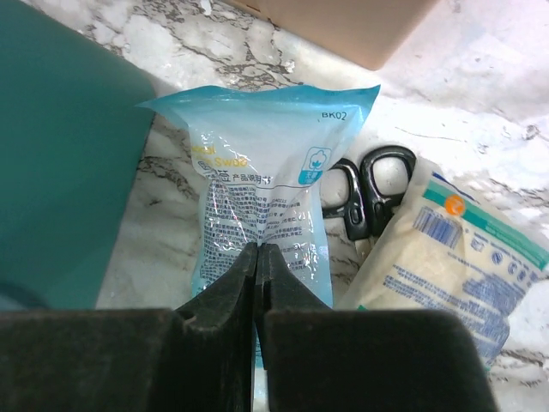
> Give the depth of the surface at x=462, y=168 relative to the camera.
Roughly 0.181 m
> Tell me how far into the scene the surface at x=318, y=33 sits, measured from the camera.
Roughly 0.161 m
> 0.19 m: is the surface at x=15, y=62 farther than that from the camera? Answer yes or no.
No
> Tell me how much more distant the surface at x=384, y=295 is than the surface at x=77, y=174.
Roughly 0.032 m
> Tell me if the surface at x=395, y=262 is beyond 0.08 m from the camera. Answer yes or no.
Yes
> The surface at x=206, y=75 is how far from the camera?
Roughly 0.186 m
